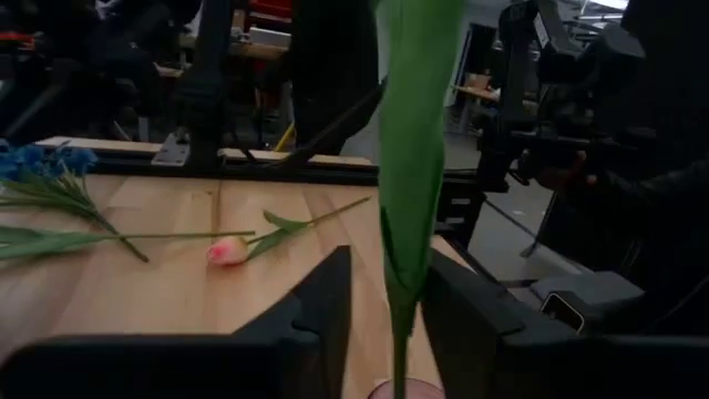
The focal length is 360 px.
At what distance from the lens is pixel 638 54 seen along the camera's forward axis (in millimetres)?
421

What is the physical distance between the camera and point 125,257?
0.390 meters

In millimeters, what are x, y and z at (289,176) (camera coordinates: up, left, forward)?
(47, 122, 655)

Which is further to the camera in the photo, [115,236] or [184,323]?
[115,236]

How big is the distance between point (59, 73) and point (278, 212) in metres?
0.309

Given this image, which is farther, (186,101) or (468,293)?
(186,101)

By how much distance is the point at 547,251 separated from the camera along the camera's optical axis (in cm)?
252.7

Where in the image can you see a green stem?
(409, 166)

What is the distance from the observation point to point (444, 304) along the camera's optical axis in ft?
0.268

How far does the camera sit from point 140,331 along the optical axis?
302 mm

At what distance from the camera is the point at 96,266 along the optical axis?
36.9cm

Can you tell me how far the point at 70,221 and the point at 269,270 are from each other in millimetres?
261

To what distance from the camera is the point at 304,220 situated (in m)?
0.538

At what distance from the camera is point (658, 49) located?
174.3 cm

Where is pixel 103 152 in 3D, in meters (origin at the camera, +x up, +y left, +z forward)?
(0.083, 0.421, 0.590)

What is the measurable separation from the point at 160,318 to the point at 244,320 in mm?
74

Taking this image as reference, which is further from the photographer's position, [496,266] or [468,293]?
[496,266]

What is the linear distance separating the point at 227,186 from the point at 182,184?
7.1cm
